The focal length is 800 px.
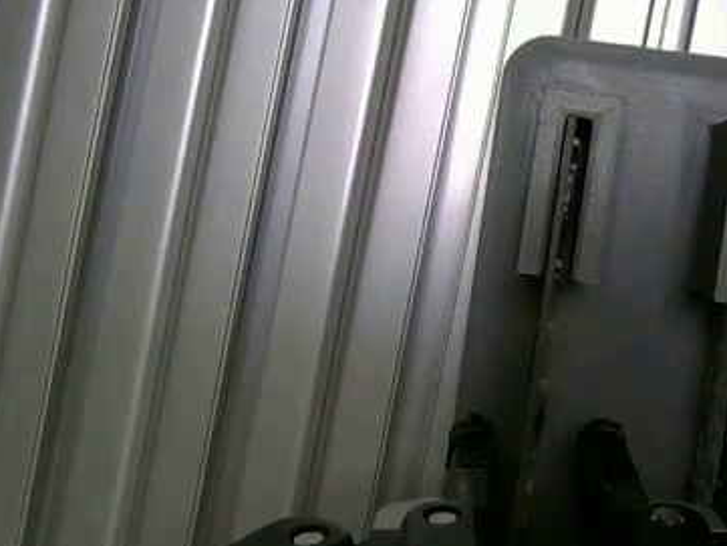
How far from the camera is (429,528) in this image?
107 mm

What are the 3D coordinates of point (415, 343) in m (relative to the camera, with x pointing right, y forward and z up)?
(0.012, 0.182, -0.016)

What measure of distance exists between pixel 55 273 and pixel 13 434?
4.0 cm

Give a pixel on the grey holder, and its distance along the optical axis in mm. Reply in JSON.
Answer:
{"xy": [673, 125], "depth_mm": 157}

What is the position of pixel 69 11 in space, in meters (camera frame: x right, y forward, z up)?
(-0.069, 0.194, 0.062)

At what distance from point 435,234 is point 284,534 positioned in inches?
3.57

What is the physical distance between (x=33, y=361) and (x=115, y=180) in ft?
0.15

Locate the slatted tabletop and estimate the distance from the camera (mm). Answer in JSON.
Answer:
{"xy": [127, 125], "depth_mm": 194}

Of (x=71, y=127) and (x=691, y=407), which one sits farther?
(x=71, y=127)

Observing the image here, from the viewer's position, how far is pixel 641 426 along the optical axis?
0.16 m

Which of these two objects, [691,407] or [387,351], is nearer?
[691,407]

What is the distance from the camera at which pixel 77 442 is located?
19.9cm

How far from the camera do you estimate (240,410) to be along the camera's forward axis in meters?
0.19

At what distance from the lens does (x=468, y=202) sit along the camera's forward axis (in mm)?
178

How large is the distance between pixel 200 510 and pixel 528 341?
87mm

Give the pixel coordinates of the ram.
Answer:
(544, 347)

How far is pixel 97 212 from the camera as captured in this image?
196 millimetres

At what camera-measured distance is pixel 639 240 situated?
0.524 ft

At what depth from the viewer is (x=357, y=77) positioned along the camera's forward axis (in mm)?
181
